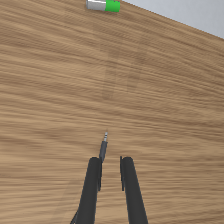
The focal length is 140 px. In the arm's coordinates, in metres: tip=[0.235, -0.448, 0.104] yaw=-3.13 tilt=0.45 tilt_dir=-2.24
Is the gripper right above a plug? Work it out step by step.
Plug: at (103, 148)
Where the gripper would land: (96, 147)
Offset right in the image ≈ 0.009 m
Offset up in the image ≈ 0.000 m
Image right, in the arm's axes = (cos(yaw), sin(yaw)) = (cos(-3.13), sin(-3.13)) = (-1.000, -0.012)
Image up, in the arm's axes = (-sin(yaw), cos(yaw)) = (0.012, -1.000)
Move = offset right × image right + offset up × image up = 0.009 × (-1.000, -0.012) + 0.000 × (0.012, -1.000) = (-0.009, 0.000) m
New position = tip + move = (0.235, -0.448) + (-0.009, 0.000) = (0.226, -0.448) m
Distance to move = √((-0.009)² + 0.000²) = 0.009 m
Lined up (within 0.02 m)? 0.009 < 0.02, so yes
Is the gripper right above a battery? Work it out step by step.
Battery: at (103, 5)
Where the gripper would land: (96, 147)
Offset right in the image ≈ 0.009 m
Offset up in the image ≈ 0.211 m
Image right, in the arm's axes = (cos(yaw), sin(yaw)) = (cos(-3.13), sin(-3.13)) = (-1.000, -0.012)
Image up, in the arm's axes = (-sin(yaw), cos(yaw)) = (0.012, -1.000)
Move = offset right × image right + offset up × image up = 0.009 × (-1.000, -0.012) + 0.211 × (0.012, -1.000) = (-0.006, -0.211) m
New position = tip + move = (0.235, -0.448) + (-0.006, -0.211) = (0.229, -0.659) m
Distance to move = √((-0.006)² + (-0.211)²) = 0.211 m
Lined up (within 0.02 m)? 0.211 ≥ 0.02, so no
